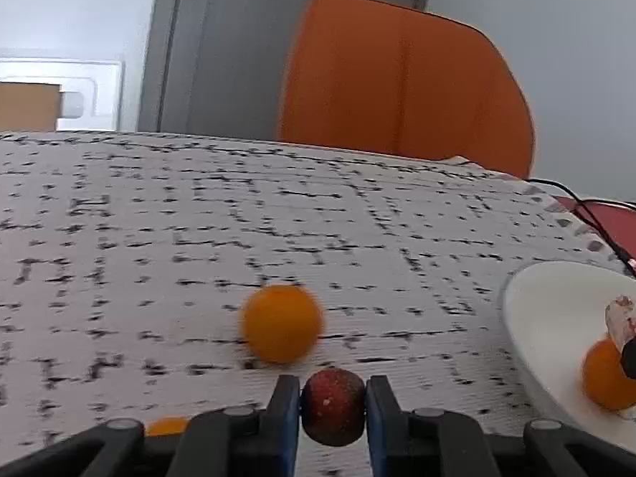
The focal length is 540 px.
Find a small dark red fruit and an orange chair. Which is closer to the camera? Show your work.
Small dark red fruit: pixel (333, 405), depth ~ 12.8 cm
Orange chair: pixel (401, 79), depth ~ 80.8 cm
Comparison: 12.8 < 80.8
Closer to the camera: small dark red fruit
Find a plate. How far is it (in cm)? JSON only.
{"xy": [548, 298], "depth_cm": 30.7}
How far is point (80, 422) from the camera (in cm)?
18.7
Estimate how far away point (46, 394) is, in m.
0.19
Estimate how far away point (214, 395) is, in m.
0.22
